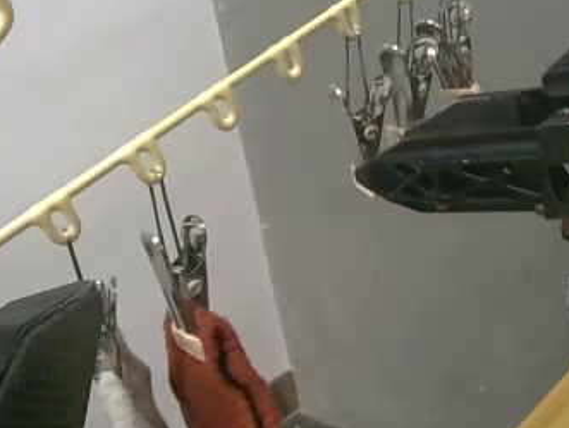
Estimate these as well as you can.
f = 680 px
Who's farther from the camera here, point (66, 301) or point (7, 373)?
point (66, 301)

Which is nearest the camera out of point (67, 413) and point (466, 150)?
point (67, 413)

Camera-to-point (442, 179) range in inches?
8.4

